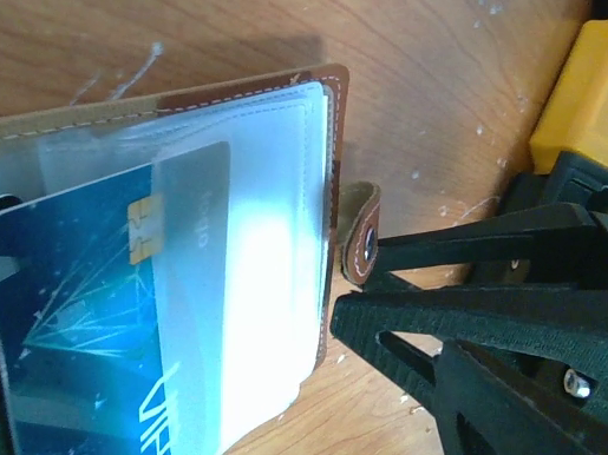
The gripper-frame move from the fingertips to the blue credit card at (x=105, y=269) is 3 cm left, 3 cm up and 0 cm back.
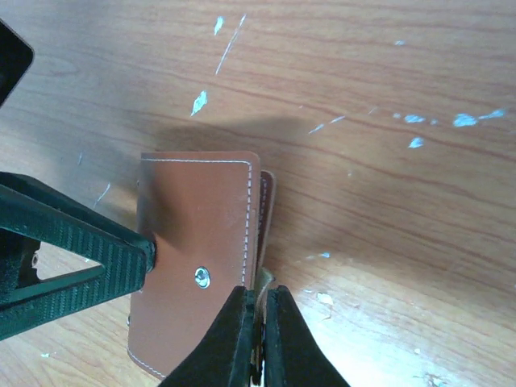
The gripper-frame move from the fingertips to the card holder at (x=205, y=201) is 2 cm left, 1 cm up and 4 cm forward.
